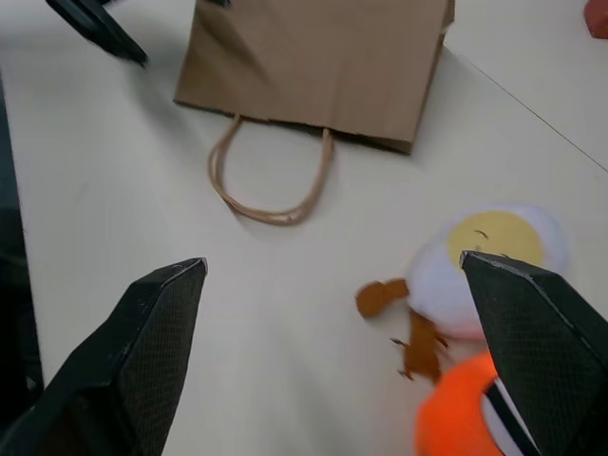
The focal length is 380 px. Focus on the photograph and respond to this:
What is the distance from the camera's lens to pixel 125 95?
1.025 feet

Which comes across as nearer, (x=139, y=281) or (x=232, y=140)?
(x=139, y=281)

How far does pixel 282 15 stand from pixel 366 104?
0.101 metres

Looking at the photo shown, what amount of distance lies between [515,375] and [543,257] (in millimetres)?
133

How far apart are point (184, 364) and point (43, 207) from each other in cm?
23.5

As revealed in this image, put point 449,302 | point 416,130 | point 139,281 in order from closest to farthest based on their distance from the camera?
point 139,281 → point 449,302 → point 416,130

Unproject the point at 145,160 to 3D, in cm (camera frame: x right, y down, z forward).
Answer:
(-11.4, -5.0, 27.7)

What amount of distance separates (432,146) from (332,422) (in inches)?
7.88

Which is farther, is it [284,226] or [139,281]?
[284,226]

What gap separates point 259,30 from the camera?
0.971ft

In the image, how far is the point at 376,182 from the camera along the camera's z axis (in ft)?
0.863

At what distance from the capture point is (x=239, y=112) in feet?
0.974

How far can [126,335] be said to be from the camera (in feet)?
0.207

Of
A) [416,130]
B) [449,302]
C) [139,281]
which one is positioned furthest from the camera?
[416,130]

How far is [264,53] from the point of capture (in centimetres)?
29.5

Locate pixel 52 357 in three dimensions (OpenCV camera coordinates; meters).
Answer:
(-0.138, 0.073, 0.208)

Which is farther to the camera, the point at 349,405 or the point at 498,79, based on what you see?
the point at 498,79

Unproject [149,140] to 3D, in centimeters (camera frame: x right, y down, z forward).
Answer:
(-11.5, -6.7, 28.8)

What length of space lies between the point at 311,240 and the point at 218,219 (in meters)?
0.063

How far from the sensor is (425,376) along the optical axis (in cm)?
19.5

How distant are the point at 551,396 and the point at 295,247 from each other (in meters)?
0.179

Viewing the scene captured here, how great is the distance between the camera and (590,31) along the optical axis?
35.3 cm

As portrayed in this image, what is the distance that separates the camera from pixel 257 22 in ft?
0.972
